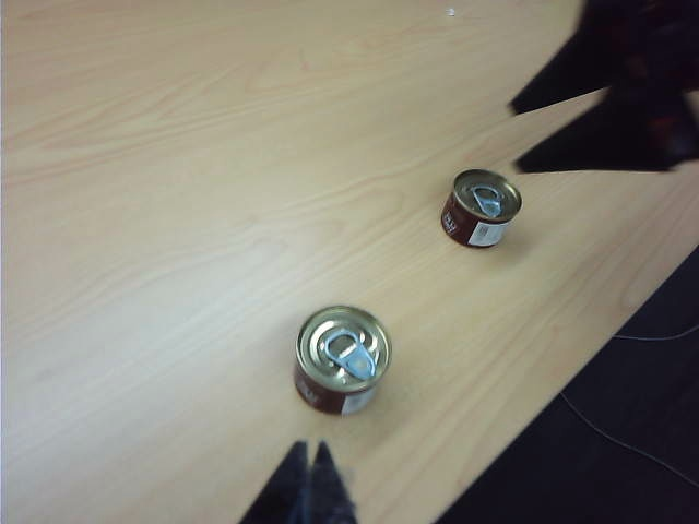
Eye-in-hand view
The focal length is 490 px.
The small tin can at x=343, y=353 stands 36 mm high.
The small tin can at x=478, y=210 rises 38 mm from the table.
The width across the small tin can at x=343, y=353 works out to 52 mm.
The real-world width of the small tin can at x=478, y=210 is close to 49 mm.
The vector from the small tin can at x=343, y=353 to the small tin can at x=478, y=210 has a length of 168 mm.
